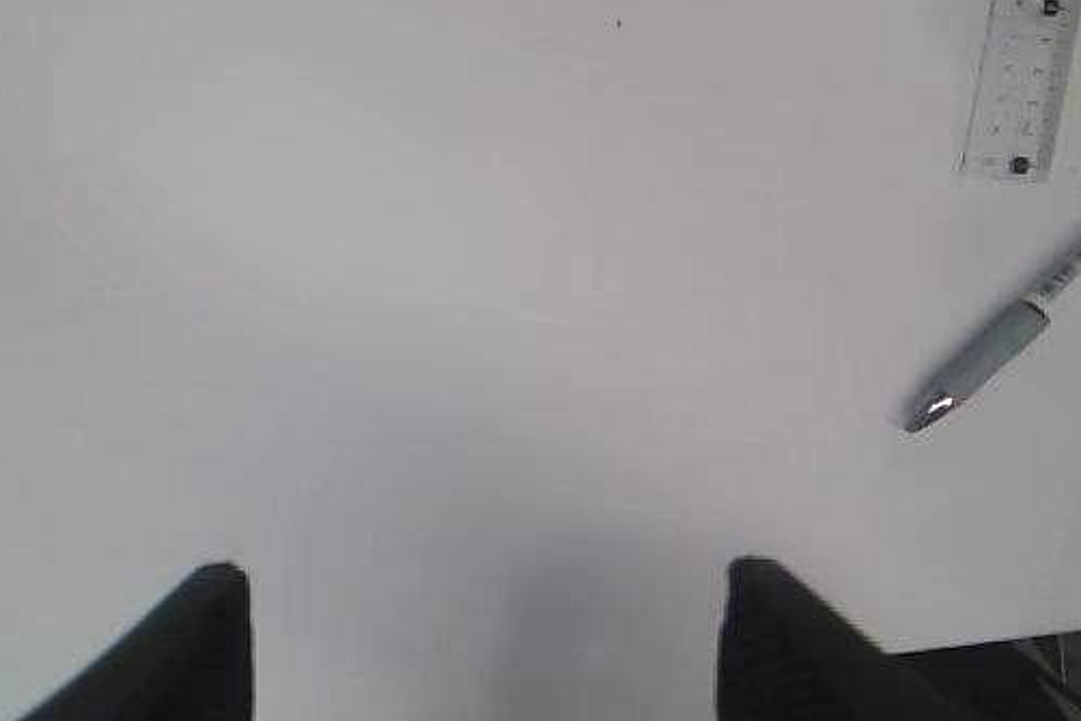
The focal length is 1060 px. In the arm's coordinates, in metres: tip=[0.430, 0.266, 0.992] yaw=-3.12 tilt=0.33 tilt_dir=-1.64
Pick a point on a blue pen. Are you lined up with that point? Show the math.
Blue pen: pixel (1039, 319)
Where the gripper would land: (456, 432)
Offset right in the picture ≈ 0.187 m
Offset up in the picture ≈ 0.039 m
Picture right, in the arm's axes = (cos(yaw), sin(yaw)) = (cos(-3.12), sin(-3.12)) = (-1.000, -0.022)
Picture up, in the arm's axes = (-sin(yaw), cos(yaw)) = (0.022, -1.000)
Move = offset right × picture right + offset up × picture up = 0.187 × (-1.000, -0.022) + 0.039 × (0.022, -1.000) = (-0.186, -0.043) m
Goal = tip + move = (0.430, 0.266) + (-0.186, -0.043) = (0.244, 0.223) m
Length of the move = √((-0.186)² + (-0.043)²) = 0.191 m
Lined up (within 0.02 m)? 0.191 ≥ 0.02, so no
